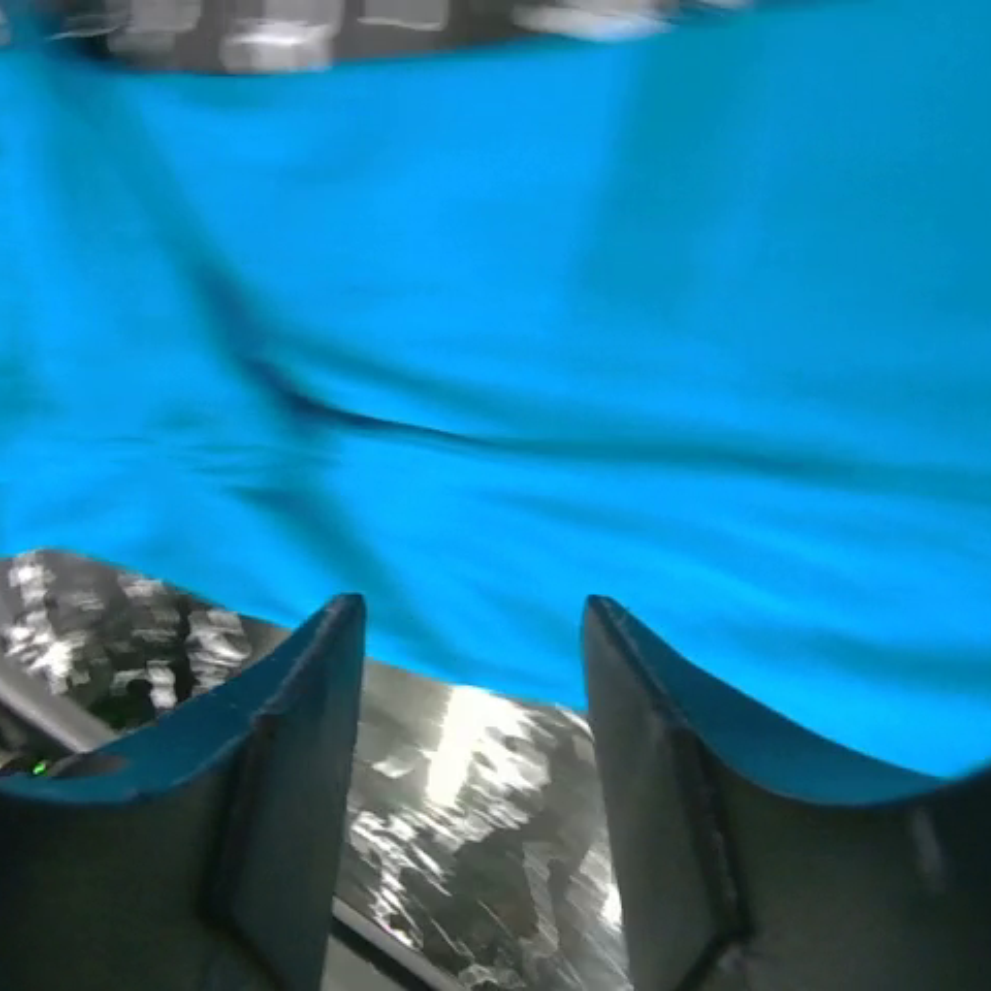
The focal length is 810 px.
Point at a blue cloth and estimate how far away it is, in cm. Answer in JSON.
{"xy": [727, 329], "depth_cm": 21.1}
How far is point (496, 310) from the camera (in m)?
0.242
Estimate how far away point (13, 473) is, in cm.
40.1
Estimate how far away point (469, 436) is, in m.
0.264
